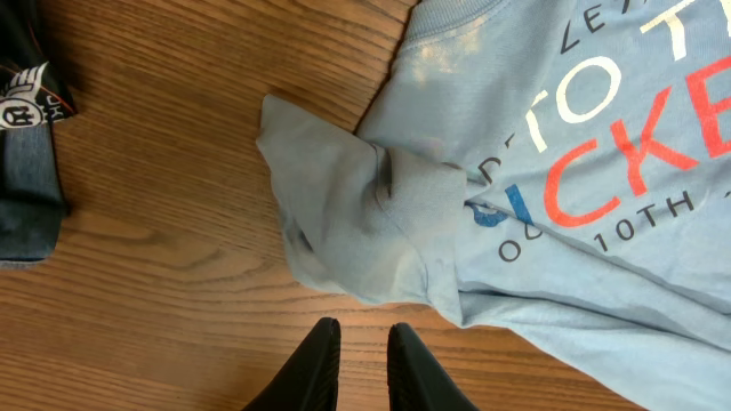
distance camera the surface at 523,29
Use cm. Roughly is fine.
about 20 cm
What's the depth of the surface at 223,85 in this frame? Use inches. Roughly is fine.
about 8 in
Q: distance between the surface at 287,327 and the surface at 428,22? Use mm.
about 210 mm
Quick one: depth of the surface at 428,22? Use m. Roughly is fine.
about 0.19 m
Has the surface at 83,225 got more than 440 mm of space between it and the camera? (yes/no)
no
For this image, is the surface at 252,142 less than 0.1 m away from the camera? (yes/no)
no
